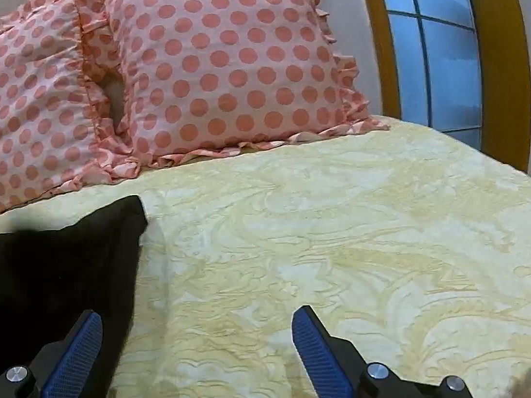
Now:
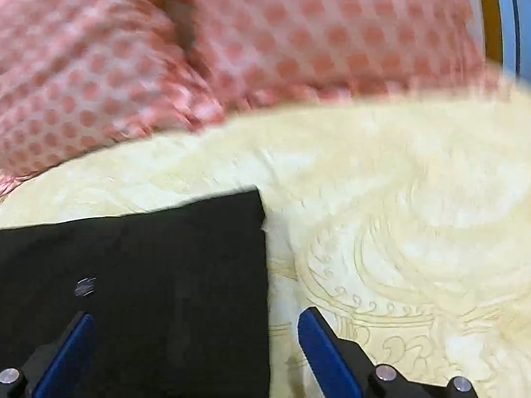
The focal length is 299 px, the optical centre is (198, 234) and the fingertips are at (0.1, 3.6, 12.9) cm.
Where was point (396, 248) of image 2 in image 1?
[243, 228]
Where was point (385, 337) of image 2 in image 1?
[226, 272]
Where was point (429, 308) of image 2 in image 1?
[263, 253]
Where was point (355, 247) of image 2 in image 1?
[212, 231]
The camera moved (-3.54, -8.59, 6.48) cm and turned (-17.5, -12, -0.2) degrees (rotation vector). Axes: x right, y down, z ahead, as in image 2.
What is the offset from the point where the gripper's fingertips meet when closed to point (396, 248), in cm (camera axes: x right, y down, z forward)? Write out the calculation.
In image 1: (243, 228)
Lens distortion: large, but it mostly cancels out here
Without the rotation = (243, 228) rotated by (17.5, 12, 0.2) degrees = (315, 130)
Shift in y = 130 − 248 = -118 px
Pixels from centre = 130 − 234 = -104 px
Depth = (focal length × move down − pixels from centre × move ahead) / shift = (299 × (-8.59) − (-104) × 6.48) / (-118) = (-2568.41 − (-673.92)) / (-118) = -1894.49 / (-118) = 16.1 cm
Right of the camera ≈ 12.6 cm
Down from the camera ≈ 0.9 cm
Offset = (right, down, depth) − fingertips = (12.6, 0.9, 16.1) − (0.1, 3.6, 12.9) = (12.5, -2.7, 3.2) cm
Would closing now pinch that exact spot? no
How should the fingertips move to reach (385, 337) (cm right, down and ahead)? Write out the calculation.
In image 1: (226, 272)
Lens distortion: too large to triangulate
Depth by eye ≈ 12.4 cm
Right of the camera ≈ 9.5 cm
Down from the camera ≈ 5.2 cm
Offset = (right, down, depth) − fingertips = (9.5, 5.2, 12.4) − (0.1, 3.6, 12.9) = (9.4, 1.6, -0.5) cm
Would closing now pinch that exact spot? no
